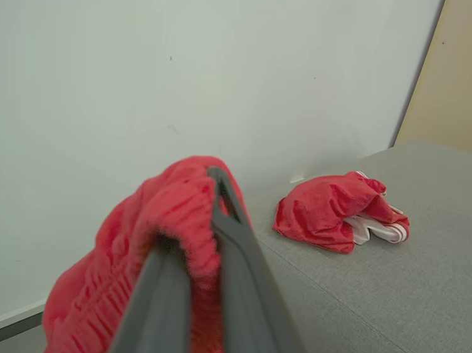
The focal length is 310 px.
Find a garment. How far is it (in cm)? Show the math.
Pixel: (331, 199)
Edge pixels: (273, 224), (390, 206)
Apparent size = sqrt((390 - 273)^2 + (224 - 206)^2) = 118 px
Physical size ≈ 19.1 cm
Distance = focal length * physical size / apparent size = 310 * 19.1 / 118 = 50.2 cm
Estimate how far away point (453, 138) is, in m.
1.28
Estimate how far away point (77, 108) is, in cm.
57.4
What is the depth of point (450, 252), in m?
0.50
